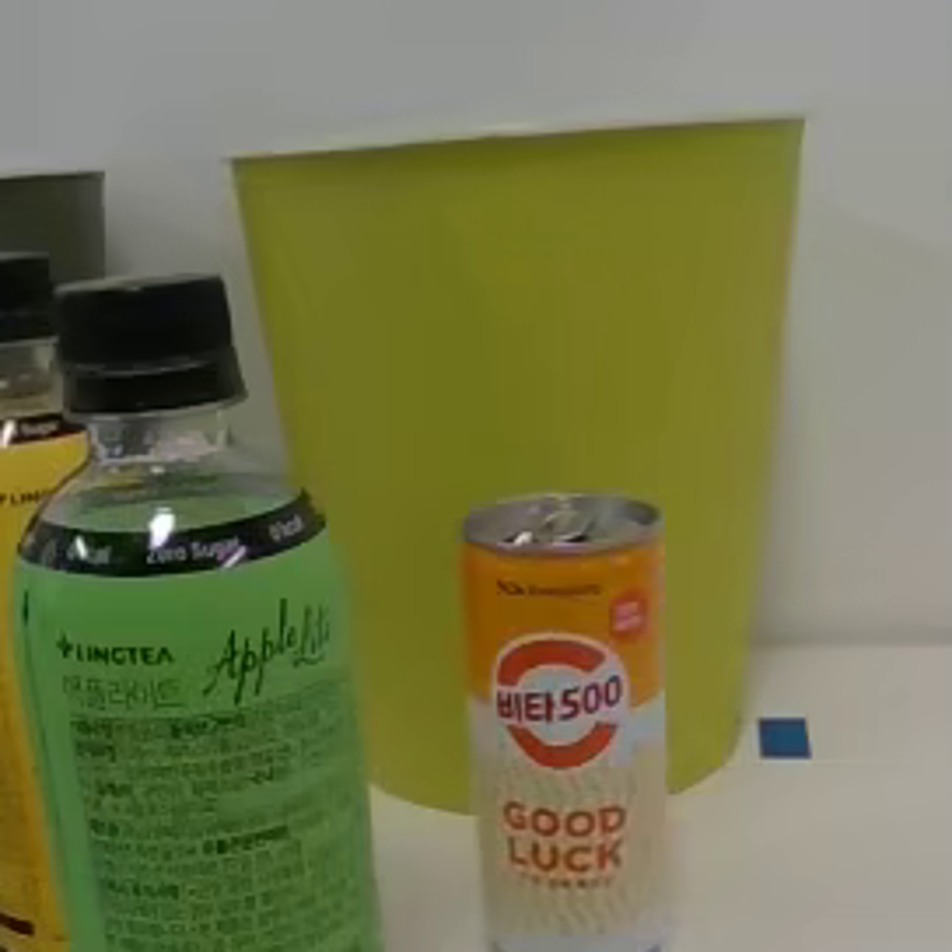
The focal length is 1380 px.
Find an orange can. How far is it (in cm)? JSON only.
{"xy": [565, 743], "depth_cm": 34.8}
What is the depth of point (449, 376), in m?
0.424
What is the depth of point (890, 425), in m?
0.592
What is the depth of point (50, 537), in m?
0.237
